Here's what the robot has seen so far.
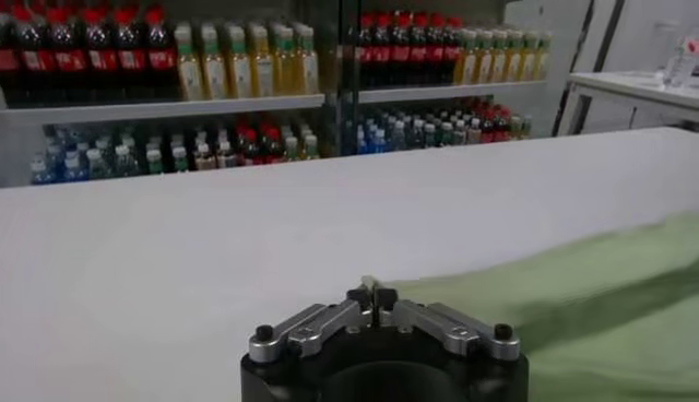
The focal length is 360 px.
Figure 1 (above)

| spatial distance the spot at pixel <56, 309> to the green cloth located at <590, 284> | 17.3 inches. |
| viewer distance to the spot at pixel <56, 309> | 10.7 inches. |
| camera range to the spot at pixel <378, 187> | 18.4 inches. |
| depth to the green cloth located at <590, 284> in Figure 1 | 12.5 inches. |
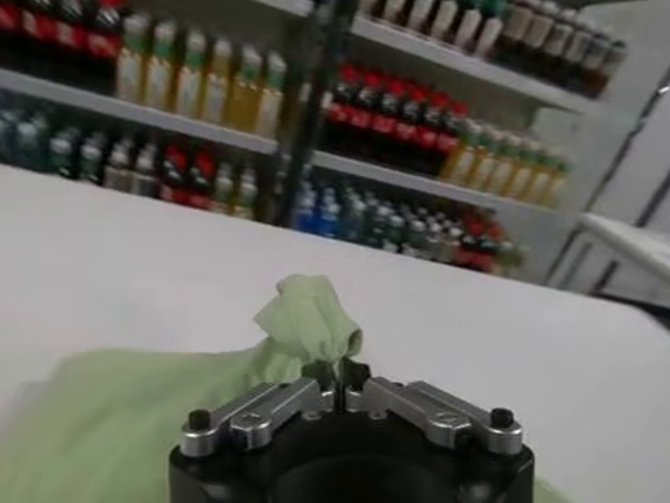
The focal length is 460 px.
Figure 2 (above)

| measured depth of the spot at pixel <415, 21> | 49.2 inches. |
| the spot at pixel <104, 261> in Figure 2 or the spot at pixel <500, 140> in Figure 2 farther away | The spot at pixel <500, 140> in Figure 2. |
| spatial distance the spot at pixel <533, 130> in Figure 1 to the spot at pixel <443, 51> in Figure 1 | 24.6 inches. |
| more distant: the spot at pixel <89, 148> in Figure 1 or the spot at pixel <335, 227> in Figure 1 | The spot at pixel <89, 148> in Figure 1. |
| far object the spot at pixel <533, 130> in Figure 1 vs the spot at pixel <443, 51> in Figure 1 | The spot at pixel <533, 130> in Figure 1. |
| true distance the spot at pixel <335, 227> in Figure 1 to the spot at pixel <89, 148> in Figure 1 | 44.6 inches. |
